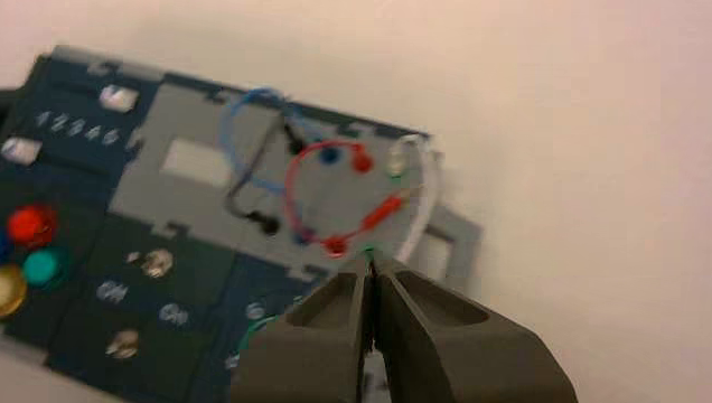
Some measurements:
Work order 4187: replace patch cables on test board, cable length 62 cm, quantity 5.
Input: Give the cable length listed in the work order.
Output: The cable length listed is 62 cm.
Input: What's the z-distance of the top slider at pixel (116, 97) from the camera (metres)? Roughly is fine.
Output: 0.33 metres.
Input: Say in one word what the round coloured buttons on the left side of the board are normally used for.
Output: Pressing
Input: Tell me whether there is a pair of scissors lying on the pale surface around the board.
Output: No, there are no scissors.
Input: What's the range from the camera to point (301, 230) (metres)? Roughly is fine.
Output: 0.31 metres.
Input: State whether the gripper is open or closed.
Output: It is closed.
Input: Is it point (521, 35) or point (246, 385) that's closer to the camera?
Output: Point (246, 385).
